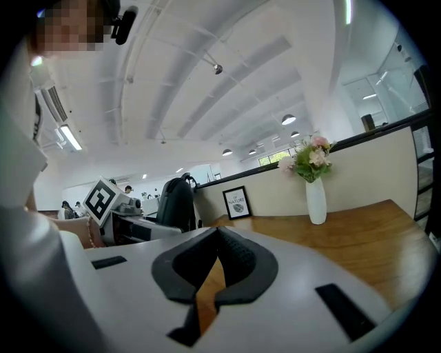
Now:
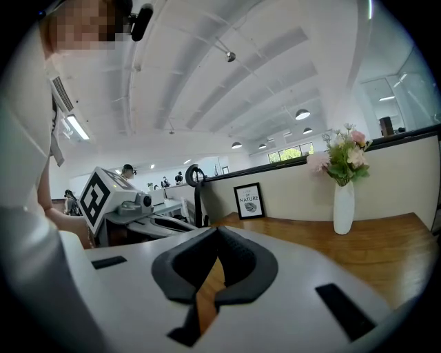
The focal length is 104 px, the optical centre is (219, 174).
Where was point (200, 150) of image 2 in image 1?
[191, 158]
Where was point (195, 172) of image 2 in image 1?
[187, 179]
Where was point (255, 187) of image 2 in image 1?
[241, 190]
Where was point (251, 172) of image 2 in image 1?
[237, 177]
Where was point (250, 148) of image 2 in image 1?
[240, 154]
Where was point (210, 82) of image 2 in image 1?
[199, 92]
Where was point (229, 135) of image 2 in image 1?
[220, 143]
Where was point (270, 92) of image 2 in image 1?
[257, 100]
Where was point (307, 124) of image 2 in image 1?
[294, 128]
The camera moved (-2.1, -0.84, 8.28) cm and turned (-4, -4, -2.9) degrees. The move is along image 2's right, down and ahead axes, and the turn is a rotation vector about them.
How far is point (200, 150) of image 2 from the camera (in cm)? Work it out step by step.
Match in image 1: (191, 158)
Lens distortion: small
Corrected for the turn = (191, 158) rotated by (4, 4, 2.9) degrees = (199, 150)
Parallax in x = 199 − 200 = -1 px, too small to triangulate
Depth by eye ≈ 462.6 cm
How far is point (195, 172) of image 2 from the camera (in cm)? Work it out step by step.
Match in image 1: (187, 179)
Lens distortion: small
Corrected for the turn = (187, 179) rotated by (4, 4, 2.9) degrees = (195, 170)
Parallax in y = 170 − 172 = -2 px, too small to triangulate
Depth by eye ≈ 81.3 cm
